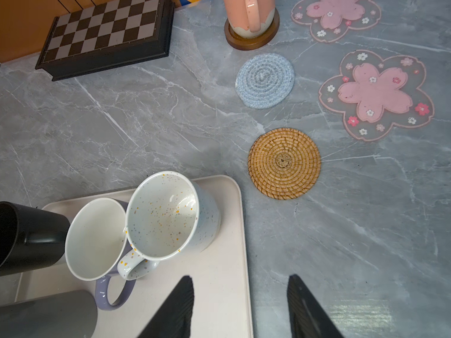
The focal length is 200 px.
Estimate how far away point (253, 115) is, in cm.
34.2
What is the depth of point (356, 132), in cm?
29.3
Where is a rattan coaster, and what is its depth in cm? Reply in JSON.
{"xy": [285, 160], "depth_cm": 30.0}
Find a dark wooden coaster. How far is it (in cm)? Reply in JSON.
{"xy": [241, 43], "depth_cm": 38.2}
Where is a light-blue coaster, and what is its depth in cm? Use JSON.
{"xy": [265, 77], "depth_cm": 35.3}
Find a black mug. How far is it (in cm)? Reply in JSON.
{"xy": [24, 226], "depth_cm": 24.9}
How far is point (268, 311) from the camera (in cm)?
25.1
